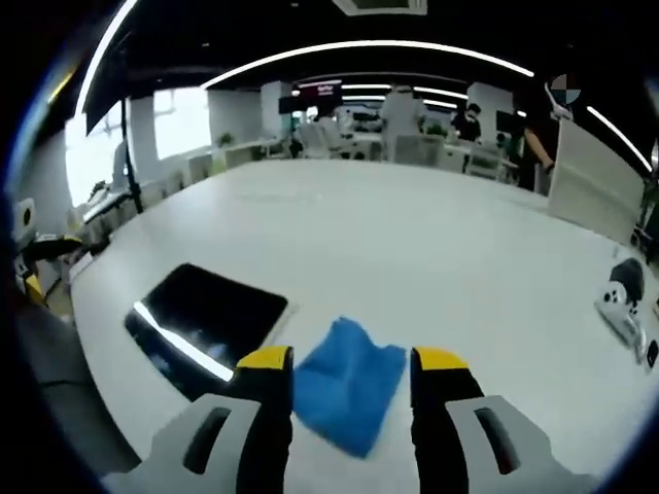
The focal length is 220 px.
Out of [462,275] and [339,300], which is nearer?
[339,300]

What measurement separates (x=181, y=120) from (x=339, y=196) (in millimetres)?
5580

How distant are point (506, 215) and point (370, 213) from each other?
15.85 inches

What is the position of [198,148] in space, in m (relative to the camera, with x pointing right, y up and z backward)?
(-3.529, 2.548, -4.028)

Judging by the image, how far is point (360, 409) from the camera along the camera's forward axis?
127mm

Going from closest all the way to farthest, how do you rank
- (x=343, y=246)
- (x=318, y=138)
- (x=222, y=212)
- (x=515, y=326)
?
(x=515, y=326)
(x=343, y=246)
(x=222, y=212)
(x=318, y=138)

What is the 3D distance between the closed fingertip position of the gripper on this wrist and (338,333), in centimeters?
5.9

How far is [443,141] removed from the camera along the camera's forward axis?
145.4 centimetres

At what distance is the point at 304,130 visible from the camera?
1948 mm

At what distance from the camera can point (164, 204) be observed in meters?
0.63

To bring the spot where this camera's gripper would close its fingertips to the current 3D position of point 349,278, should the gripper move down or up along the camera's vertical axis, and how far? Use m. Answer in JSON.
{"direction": "up", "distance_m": 0.022}

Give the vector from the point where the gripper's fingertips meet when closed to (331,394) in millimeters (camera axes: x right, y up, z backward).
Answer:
(-19, -52, -10)

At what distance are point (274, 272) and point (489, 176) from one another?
3.31m

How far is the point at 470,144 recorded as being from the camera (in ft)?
9.85

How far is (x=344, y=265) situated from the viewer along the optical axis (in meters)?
0.30

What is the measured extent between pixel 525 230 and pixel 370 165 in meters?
0.71

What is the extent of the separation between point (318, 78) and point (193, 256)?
693.9 cm

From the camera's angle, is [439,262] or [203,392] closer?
[203,392]

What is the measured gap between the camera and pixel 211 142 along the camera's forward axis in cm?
433.4

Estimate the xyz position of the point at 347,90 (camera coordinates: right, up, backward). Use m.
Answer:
(0.166, 4.777, -5.089)

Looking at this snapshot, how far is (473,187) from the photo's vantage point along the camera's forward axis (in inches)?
27.49

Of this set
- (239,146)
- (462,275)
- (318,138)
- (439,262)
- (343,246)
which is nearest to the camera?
(462,275)

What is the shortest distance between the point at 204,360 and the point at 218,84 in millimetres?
6666

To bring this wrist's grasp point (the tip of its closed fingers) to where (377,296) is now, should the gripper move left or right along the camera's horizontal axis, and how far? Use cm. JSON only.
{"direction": "right", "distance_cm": 3.0}

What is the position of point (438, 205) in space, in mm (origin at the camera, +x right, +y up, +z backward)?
(246, 120, -508)

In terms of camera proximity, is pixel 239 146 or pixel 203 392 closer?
pixel 203 392

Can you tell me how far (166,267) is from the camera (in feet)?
0.96
